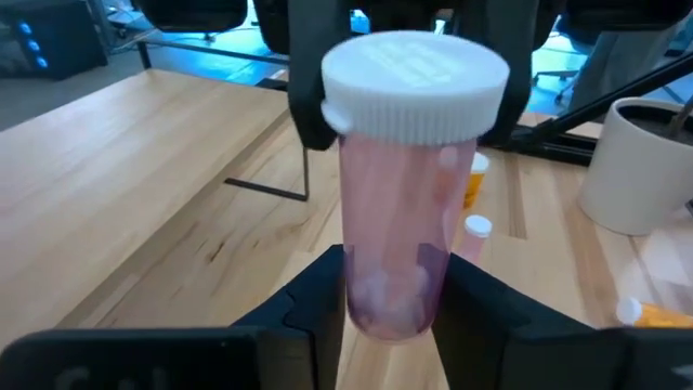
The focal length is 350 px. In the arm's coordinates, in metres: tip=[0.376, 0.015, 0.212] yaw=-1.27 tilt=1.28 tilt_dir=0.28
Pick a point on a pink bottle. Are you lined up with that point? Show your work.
Pink bottle: at (415, 81)
Going straight down, the gripper lands at: (359, 378)
Error right in the image ≈ -0.005 m (measured parallel to the ground, though from here the point appears right of the landing spot)
Error up in the image ≈ -0.025 m (measured parallel to the ground, though from here the point appears above the landing spot)
Image right, in the arm's axes = (cos(yaw), sin(yaw)) = (cos(-1.27), sin(-1.27)) = (0.296, -0.955)
Image up, in the arm's axes = (-sin(yaw), cos(yaw)) = (0.955, 0.296)
Move = error right · image right + error up · image up = -0.005 · (0.296, -0.955) + (-0.025) · (0.955, 0.296) = (-0.025, -0.003) m
Target = tip + move = (0.376, 0.015) + (-0.025, -0.003) = (0.351, 0.012) m
Distance to move = √((-0.025)² + (-0.003)²) = 0.025 m
Lined up (within 0.02 m)? 0.025 ≥ 0.02, so no
